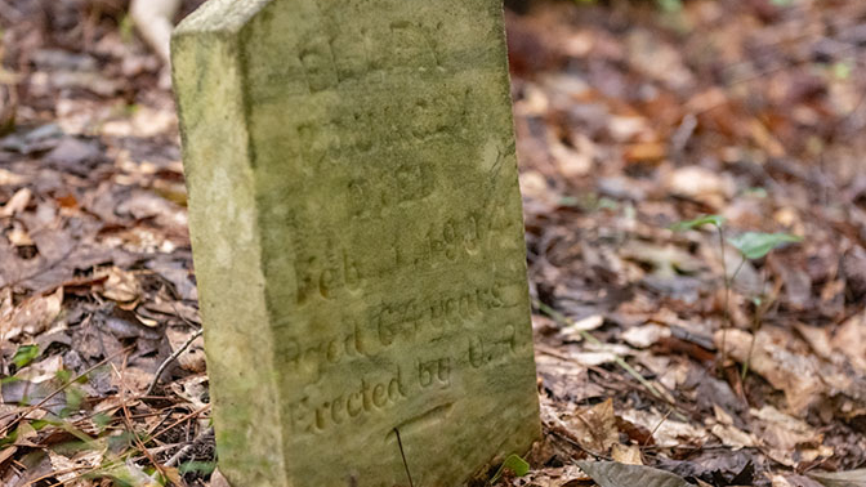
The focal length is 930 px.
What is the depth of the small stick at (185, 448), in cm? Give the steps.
Opposite edges: (165, 467), (213, 427)
Physical size ~ 14.4 cm
Apparent size = sqrt((213 - 165)**2 + (467 - 427)**2) = 62 px
Depth = focal length * physical size / apparent size = 930 * 14.4 / 62 = 216.0 cm
